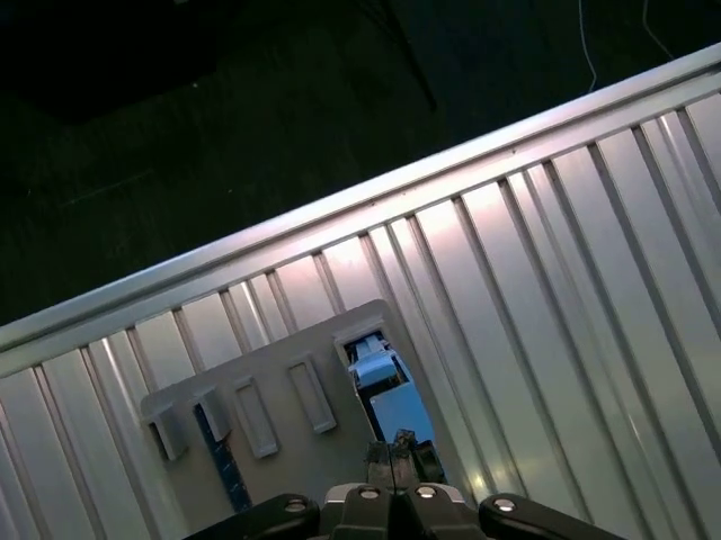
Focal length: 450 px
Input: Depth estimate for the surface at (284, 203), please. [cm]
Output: 115.4
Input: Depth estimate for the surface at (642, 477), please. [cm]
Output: 35.0
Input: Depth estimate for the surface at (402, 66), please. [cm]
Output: 117.7
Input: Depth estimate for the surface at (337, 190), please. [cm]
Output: 116.0
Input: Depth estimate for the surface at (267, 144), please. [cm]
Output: 115.9
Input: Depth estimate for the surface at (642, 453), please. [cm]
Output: 35.0
